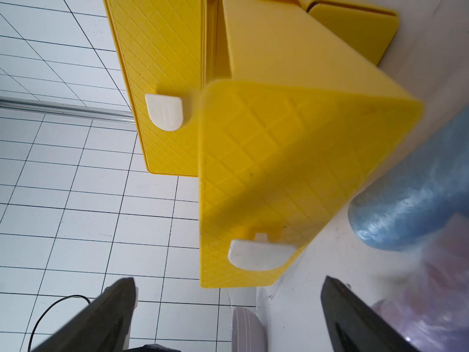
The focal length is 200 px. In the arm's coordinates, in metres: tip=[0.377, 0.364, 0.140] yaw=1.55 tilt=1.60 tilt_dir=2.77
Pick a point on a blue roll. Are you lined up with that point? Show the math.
Blue roll: pixel (457, 175)
Where the gripper would land if lowered straight down: (411, 307)
Gap right in the picture ≈ 0.061 m
Gap up in the picture ≈ -0.009 m (measured parallel to the ground, though from here the point appears above the landing spot)
Picture right, in the arm's axes = (cos(yaw), sin(yaw)) = (cos(1.55), sin(1.55)) = (0.021, 1.000)
Picture up, in the arm's axes = (-sin(yaw), cos(yaw)) = (-1.000, 0.021)
Move = gap right * picture right + gap up * picture up = 0.061 * (0.021, 1.000) + (-0.009) * (-1.000, 0.021) = (0.010, 0.061) m
Target = tip + move = (0.377, 0.364) + (0.010, 0.061) = (0.387, 0.425) m
Distance to move = sqrt(0.010^2 + 0.061^2) = 0.062 m
Lined up (within 0.02 m)? 0.062 >= 0.02, so no
